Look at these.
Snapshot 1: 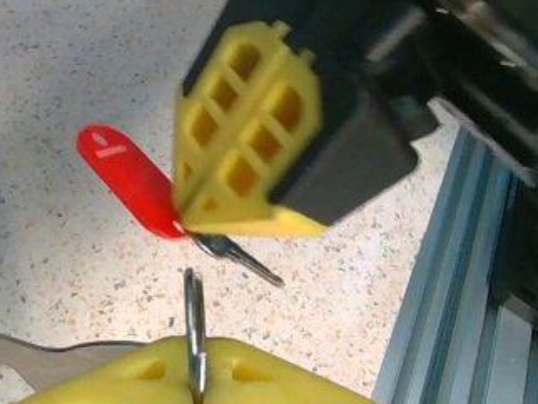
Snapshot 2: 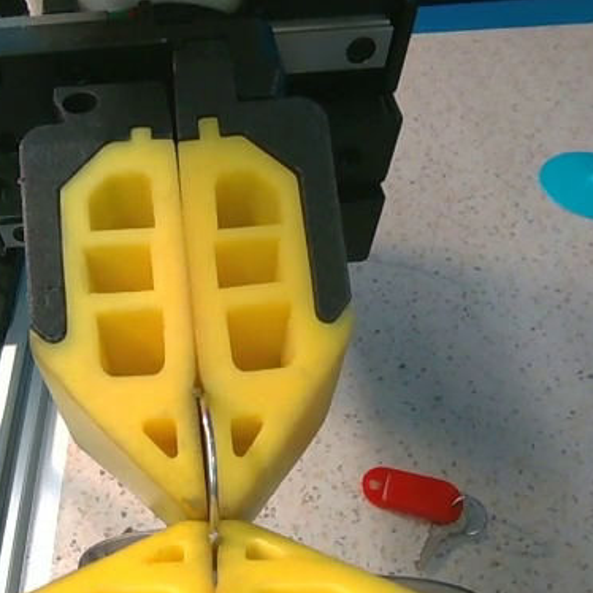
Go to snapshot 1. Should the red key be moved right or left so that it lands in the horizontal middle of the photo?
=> right
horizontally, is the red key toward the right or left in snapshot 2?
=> right
